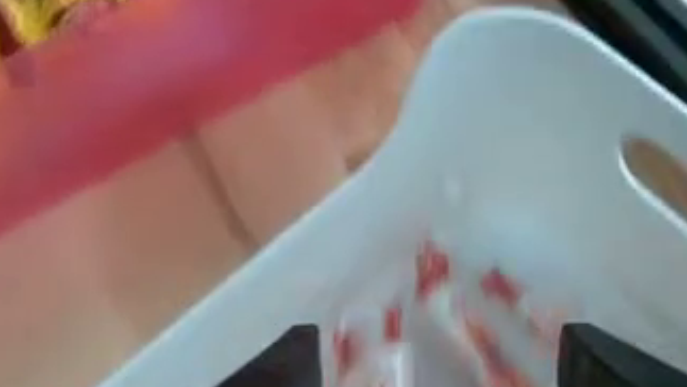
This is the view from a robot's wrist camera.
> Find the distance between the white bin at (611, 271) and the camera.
Maybe 185 mm.
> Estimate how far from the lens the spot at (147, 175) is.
The spot at (147, 175) sits about 247 mm away.
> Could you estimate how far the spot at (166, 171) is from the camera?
246 mm.
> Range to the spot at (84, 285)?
It's 232 mm away.
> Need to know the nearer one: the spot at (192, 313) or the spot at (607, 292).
Going with the spot at (192, 313).
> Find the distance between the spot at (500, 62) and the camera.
Roughly 157 mm.
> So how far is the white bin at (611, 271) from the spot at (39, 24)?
It comes to 208 mm.
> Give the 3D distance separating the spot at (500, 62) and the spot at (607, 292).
Just about 77 mm.
